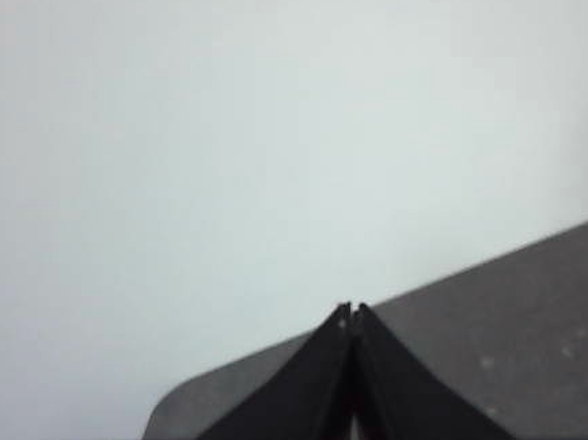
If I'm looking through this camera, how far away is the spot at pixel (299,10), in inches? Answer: 26.3 in
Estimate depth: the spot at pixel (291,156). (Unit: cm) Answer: 73.8 cm
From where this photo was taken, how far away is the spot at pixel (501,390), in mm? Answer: 599 mm
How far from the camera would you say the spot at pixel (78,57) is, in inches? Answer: 26.9 in
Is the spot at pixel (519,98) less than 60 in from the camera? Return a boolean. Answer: true
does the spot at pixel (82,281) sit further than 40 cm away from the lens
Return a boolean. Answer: true
